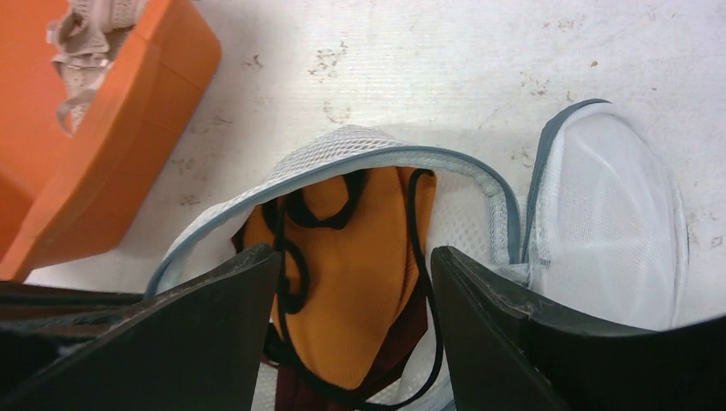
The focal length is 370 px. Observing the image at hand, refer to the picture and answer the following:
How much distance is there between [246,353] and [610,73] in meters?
0.296

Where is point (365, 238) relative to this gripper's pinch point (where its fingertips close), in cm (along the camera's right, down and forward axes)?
(0.6, 0.1, 6.2)

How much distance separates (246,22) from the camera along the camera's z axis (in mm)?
334

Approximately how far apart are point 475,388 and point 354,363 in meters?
0.115

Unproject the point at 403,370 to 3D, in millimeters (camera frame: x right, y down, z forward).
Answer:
(23, 88, 196)

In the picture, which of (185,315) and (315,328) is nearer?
(185,315)

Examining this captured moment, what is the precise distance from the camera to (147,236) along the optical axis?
0.333 meters

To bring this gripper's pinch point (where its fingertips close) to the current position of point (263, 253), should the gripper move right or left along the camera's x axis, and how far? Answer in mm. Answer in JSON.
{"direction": "left", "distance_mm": 31}

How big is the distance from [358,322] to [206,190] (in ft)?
0.643

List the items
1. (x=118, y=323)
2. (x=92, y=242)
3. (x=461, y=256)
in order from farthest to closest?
(x=92, y=242) → (x=461, y=256) → (x=118, y=323)

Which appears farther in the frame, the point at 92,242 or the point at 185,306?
the point at 92,242

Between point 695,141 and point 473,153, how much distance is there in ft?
0.473

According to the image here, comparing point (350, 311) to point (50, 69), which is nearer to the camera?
point (350, 311)

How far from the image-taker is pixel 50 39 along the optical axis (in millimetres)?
307

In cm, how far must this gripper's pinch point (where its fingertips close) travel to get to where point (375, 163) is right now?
4.0

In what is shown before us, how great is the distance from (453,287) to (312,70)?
0.828ft

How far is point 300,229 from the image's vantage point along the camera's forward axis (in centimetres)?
22.8

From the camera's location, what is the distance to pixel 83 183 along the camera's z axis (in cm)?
22.2

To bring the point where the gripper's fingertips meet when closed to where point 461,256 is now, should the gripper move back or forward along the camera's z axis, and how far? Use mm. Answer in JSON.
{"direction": "back", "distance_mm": 25}

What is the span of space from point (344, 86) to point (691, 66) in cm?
24.6

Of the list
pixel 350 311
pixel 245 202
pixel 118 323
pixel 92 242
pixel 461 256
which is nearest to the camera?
pixel 118 323

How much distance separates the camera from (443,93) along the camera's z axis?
28.8 cm

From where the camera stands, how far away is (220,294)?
9.2cm

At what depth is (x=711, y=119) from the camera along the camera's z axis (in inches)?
9.69

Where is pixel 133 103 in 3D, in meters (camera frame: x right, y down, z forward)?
(-0.139, -0.063, 0.226)

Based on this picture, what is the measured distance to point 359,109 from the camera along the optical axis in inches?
11.86

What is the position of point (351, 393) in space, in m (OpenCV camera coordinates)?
(-0.005, 0.101, 0.199)
